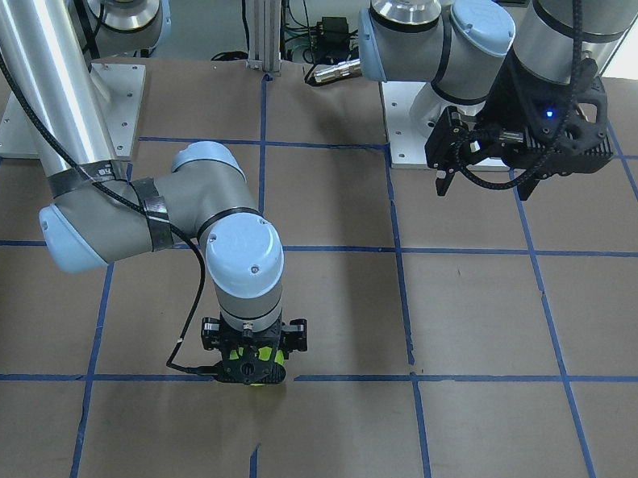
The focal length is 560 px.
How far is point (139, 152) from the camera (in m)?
1.06
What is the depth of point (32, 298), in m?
0.90
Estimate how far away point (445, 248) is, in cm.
98.8
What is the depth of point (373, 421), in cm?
82.9
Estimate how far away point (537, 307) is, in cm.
94.0
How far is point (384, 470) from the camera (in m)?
0.79
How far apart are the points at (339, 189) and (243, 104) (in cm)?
29.0
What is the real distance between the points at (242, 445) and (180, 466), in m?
0.09
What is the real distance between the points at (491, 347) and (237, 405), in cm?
41.3
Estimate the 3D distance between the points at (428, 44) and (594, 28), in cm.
57.2
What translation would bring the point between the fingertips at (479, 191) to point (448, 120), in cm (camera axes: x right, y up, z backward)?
-5.7, 5.0, 9.0
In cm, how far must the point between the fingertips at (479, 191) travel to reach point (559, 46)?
20.7
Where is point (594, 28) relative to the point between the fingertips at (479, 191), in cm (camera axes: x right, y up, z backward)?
1.7, 7.9, 21.2
